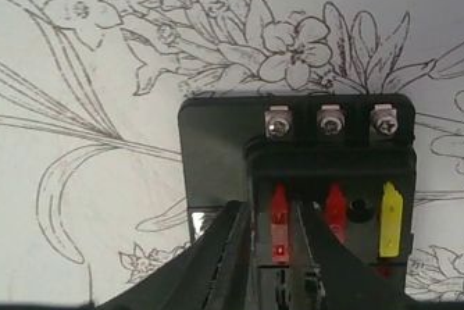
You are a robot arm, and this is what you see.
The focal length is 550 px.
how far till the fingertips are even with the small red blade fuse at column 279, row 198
around 0.005 metres
